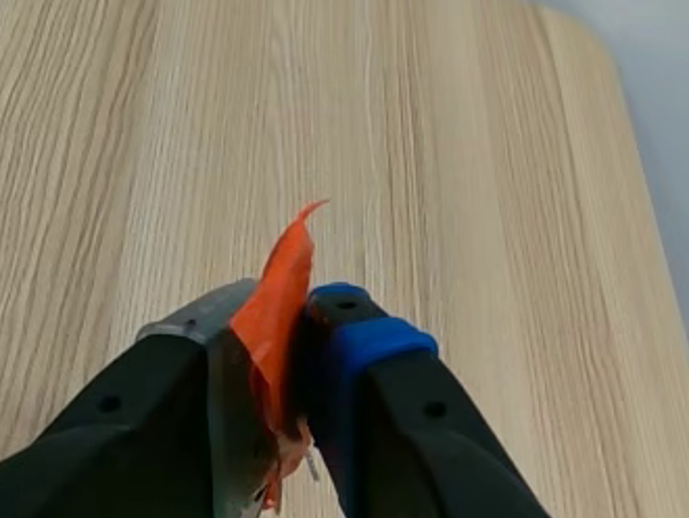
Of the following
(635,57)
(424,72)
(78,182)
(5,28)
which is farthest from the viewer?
(635,57)

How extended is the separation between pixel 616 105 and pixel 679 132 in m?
0.10

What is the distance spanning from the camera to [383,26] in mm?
628

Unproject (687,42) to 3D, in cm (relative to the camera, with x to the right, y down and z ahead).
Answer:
(30.4, -19.1, 71.8)

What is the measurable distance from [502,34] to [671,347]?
0.966 feet

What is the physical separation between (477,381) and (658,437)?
140 mm

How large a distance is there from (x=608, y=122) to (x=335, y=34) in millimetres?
251

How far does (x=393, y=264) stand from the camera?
50.9 centimetres

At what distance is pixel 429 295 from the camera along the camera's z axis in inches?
20.02

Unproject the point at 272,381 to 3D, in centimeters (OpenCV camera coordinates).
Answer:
(-1.0, 1.7, 11.3)

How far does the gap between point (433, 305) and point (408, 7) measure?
27.3 cm

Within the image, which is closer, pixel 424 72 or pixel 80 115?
pixel 80 115

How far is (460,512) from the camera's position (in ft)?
0.23

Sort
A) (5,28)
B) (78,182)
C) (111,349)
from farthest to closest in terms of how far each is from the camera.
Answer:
1. (5,28)
2. (78,182)
3. (111,349)

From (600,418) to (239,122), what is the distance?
0.30 meters

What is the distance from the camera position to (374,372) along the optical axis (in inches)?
3.88

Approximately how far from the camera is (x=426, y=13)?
660 mm

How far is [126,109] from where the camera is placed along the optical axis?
0.49m

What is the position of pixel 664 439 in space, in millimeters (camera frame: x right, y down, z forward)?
(212, 120, 527)

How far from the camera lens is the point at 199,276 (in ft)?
1.47

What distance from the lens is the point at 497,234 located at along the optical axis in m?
0.56

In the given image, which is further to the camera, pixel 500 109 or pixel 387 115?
pixel 500 109

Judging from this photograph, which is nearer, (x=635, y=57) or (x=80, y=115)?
(x=80, y=115)
